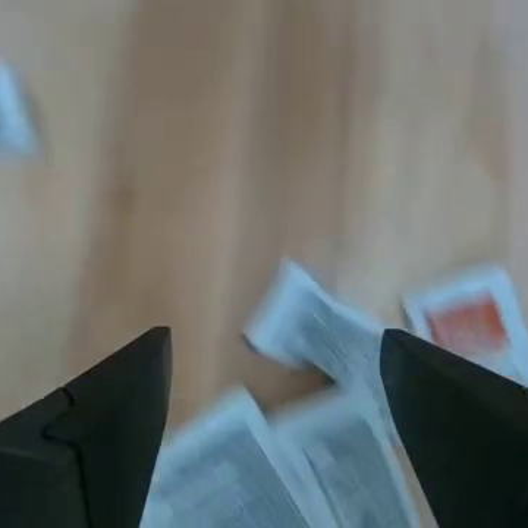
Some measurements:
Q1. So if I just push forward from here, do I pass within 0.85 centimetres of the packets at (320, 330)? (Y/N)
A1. N

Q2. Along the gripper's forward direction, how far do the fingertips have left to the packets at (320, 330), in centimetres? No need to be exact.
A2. 3 centimetres

